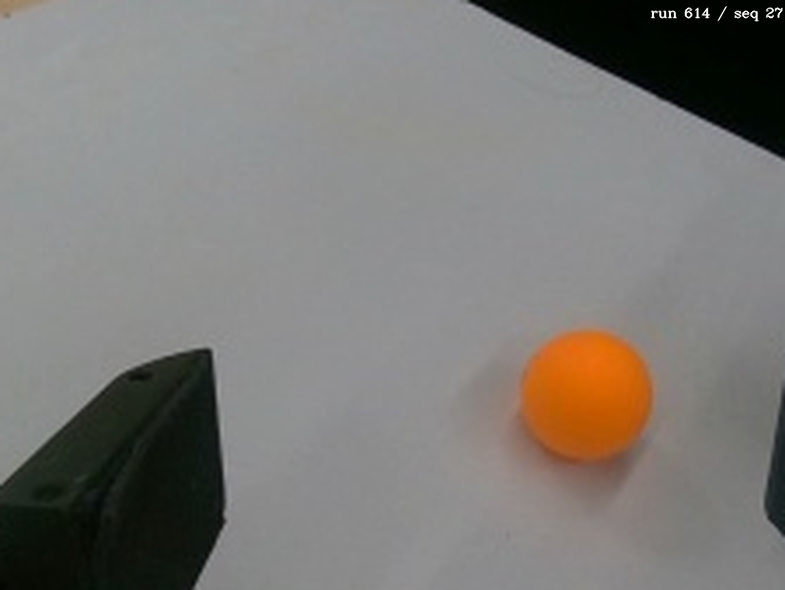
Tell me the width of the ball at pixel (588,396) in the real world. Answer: 0.039 meters
